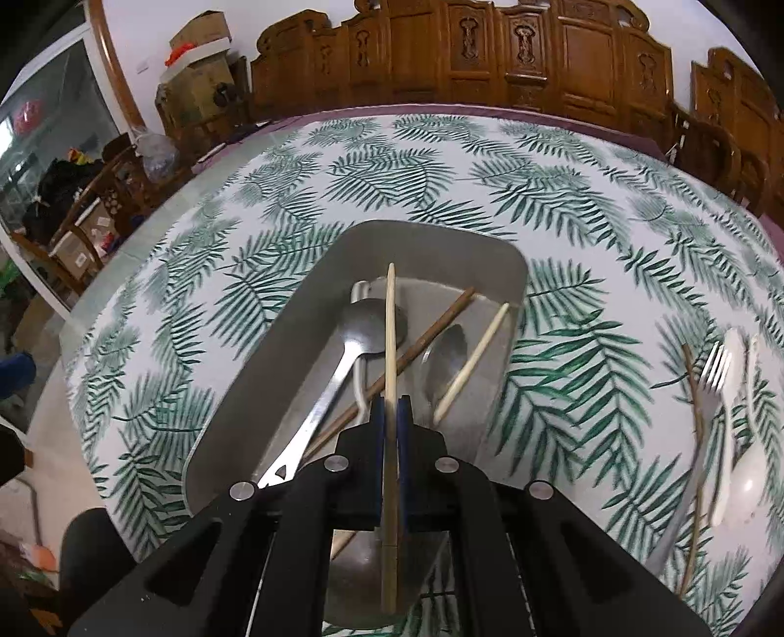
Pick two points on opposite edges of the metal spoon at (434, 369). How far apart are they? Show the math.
Real span ≈ 2.2 cm
Opposite edges: (421, 362), (452, 380)
Apparent span = sqrt((452 - 421)^2 + (380 - 362)^2) = 36 px
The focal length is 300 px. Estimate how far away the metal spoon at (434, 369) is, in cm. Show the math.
Depth = focal length * real span / apparent span = 300 * 2.2 / 36 = 18.3 cm
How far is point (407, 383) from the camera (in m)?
0.18
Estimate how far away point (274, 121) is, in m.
1.33
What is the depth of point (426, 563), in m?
0.12
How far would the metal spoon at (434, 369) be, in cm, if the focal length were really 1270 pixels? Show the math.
Depth = focal length * real span / apparent span = 1270 * 2.2 / 36 = 77.6 cm
